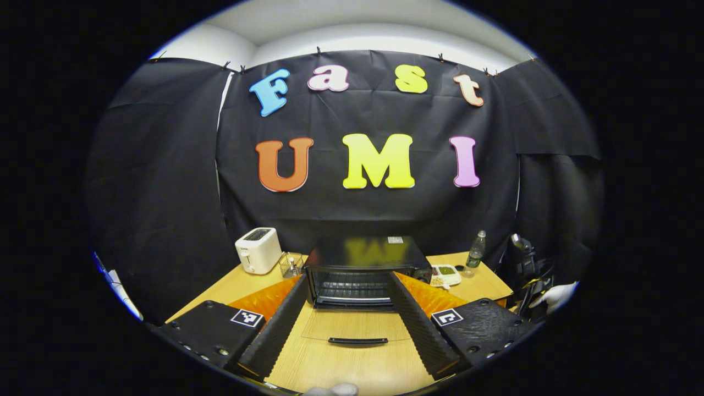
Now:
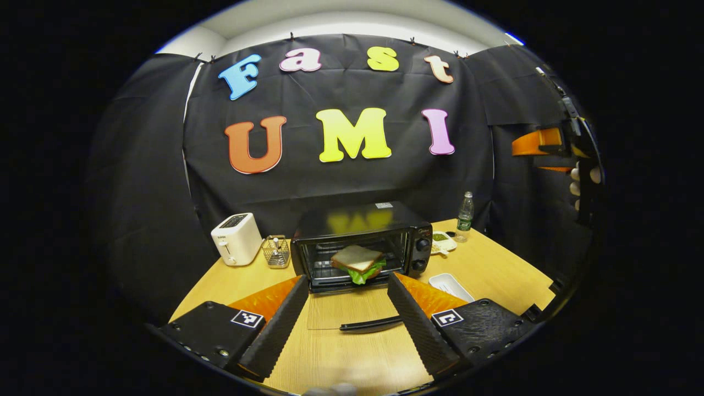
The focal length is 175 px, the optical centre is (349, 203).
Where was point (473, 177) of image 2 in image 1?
[495, 210]
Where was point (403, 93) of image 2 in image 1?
[432, 118]
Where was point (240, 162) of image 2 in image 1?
[268, 179]
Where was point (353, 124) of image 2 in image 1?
[378, 151]
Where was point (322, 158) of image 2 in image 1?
[346, 184]
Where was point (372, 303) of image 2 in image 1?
[365, 324]
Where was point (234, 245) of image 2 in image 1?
[254, 256]
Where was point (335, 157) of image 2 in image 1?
[358, 183]
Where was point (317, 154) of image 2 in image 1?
[341, 180]
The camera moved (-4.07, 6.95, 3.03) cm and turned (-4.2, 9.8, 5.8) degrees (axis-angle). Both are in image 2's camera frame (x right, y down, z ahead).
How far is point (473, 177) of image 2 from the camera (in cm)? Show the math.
In image 1: (495, 210)
Lens distortion: too large to triangulate
Depth: about 77.3 cm
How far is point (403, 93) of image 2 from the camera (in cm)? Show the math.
In image 1: (432, 118)
Lens distortion: too large to triangulate
Depth: about 67.3 cm
